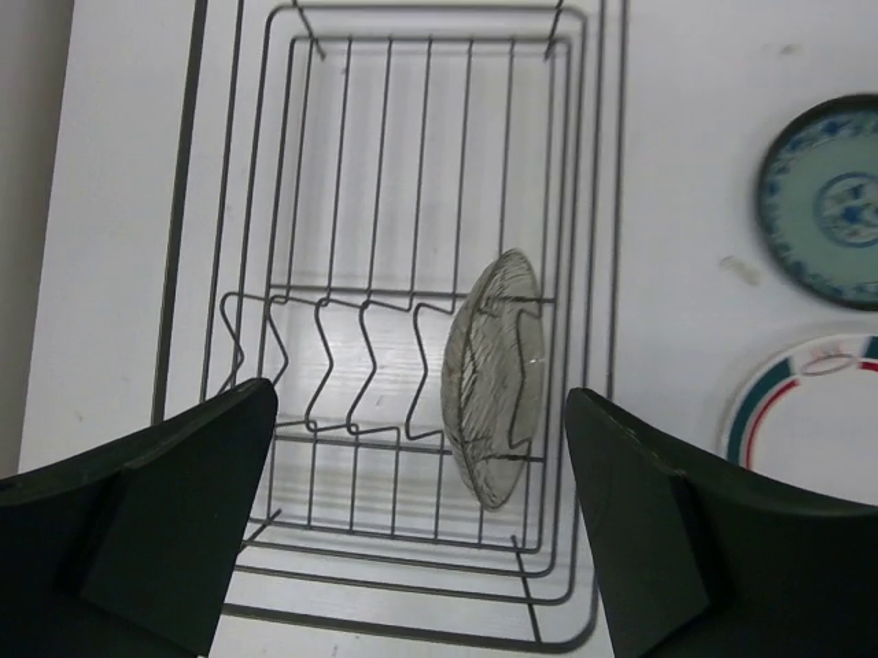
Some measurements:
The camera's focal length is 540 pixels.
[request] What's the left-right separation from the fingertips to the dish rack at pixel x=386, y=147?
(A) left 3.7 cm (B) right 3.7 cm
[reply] (A) left 3.7 cm
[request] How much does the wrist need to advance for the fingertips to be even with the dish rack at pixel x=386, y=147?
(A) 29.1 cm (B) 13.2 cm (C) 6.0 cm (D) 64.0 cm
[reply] (A) 29.1 cm
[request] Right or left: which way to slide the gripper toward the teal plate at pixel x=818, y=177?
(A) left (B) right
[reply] (B) right
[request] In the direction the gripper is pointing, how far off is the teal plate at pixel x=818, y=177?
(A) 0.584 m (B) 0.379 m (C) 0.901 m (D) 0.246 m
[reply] (D) 0.246 m
